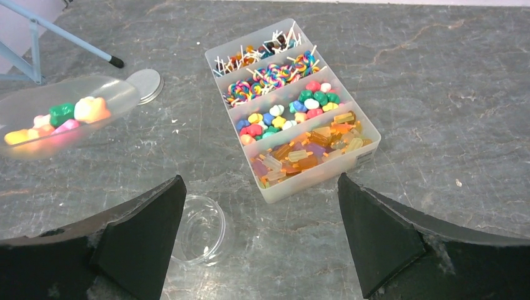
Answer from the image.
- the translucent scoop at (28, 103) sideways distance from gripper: 7.7 in to the left
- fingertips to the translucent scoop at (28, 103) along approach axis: 3.6 in
